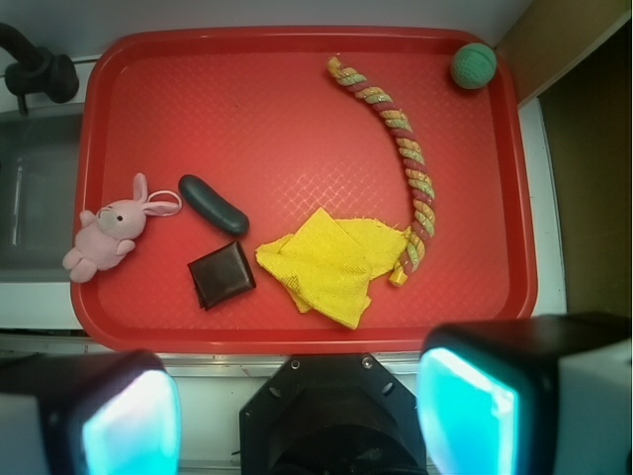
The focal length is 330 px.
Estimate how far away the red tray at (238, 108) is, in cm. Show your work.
True span ≈ 29.3 cm
Edges: (303, 28), (303, 352)
Span in pixels = 352 - 28 = 324 px
Distance = focal length · true span / span in pixels = 330 · 29.3 / 324 = 29.8 cm
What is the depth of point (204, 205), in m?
0.275
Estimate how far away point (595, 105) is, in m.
0.247
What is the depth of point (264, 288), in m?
0.284
